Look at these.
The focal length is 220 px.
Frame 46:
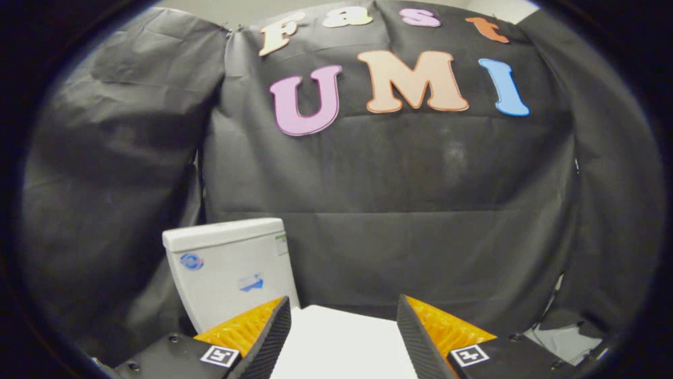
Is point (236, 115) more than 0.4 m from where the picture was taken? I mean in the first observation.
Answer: Yep.
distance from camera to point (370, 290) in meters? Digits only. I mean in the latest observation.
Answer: 0.679
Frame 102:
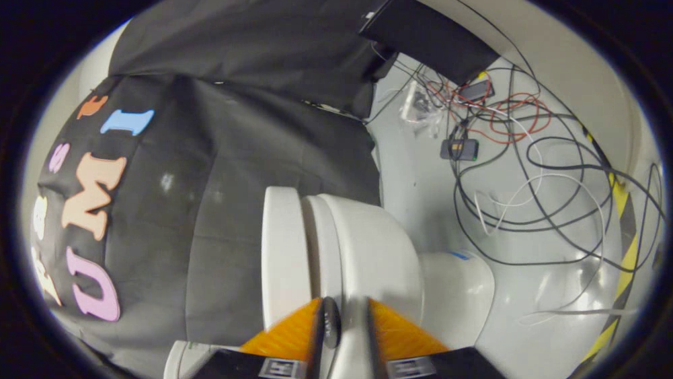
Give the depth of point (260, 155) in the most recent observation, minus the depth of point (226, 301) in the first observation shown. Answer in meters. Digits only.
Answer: 0.386
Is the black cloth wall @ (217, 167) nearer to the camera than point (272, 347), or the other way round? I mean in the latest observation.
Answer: point (272, 347)
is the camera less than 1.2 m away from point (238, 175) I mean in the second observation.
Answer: Yep.
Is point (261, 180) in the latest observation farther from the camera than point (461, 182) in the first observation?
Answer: Yep.
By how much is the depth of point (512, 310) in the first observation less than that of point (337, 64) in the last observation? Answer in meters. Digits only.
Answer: 0.323
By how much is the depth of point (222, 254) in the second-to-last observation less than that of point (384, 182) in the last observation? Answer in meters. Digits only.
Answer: 0.332
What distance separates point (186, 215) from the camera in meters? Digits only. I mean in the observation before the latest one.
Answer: 0.719
